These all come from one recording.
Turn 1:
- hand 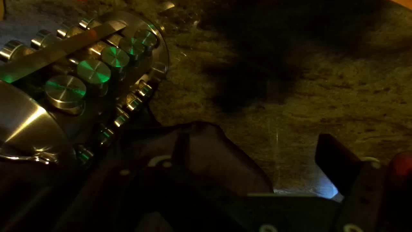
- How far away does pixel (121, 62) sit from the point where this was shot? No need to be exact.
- ~365 millimeters.
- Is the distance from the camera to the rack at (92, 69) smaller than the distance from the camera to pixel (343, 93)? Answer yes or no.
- Yes.
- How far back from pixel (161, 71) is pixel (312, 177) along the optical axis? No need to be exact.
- ~95 millimeters.
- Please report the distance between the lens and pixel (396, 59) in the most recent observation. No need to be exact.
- ~439 millimeters.
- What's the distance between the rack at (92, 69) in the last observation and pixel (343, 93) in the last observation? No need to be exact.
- ~477 millimeters.
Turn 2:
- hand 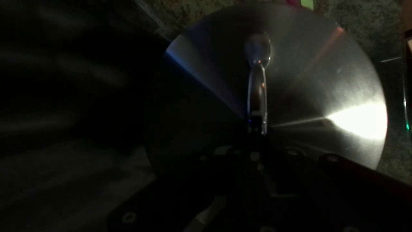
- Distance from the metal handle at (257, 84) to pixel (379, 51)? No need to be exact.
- ~439 millimeters.
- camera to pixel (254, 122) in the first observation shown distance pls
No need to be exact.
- ~596 millimeters.
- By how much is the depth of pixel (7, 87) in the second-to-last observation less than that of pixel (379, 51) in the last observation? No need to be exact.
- 201 millimeters.
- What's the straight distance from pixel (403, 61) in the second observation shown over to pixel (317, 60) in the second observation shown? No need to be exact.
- ~408 millimeters.
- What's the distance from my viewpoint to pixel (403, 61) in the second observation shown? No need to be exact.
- ~447 millimeters.
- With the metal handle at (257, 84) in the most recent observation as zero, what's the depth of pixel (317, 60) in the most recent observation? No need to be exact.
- ~23 millimeters.
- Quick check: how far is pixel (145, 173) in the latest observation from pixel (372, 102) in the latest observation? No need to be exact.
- ~472 millimeters.
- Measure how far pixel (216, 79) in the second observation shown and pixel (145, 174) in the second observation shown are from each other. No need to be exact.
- ~419 millimeters.
